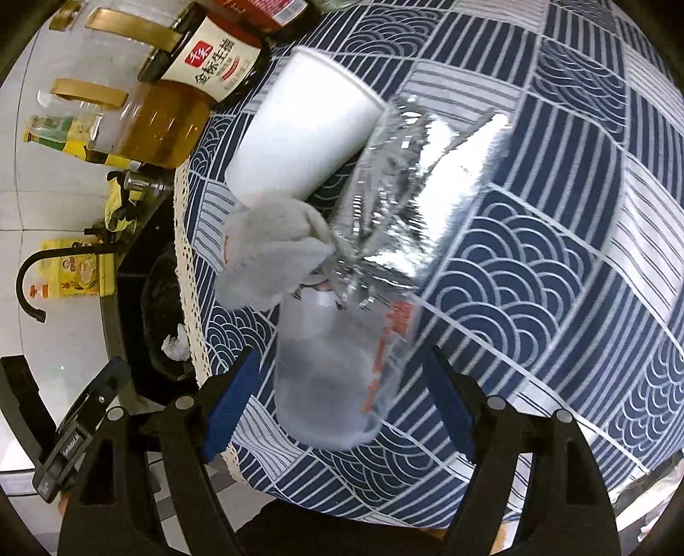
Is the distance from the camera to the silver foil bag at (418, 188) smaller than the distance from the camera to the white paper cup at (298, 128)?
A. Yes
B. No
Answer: A
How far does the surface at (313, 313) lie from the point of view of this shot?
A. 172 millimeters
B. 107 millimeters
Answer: B
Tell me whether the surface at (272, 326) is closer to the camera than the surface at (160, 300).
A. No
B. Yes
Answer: B
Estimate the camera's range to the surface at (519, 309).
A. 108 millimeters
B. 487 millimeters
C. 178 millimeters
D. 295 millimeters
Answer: A
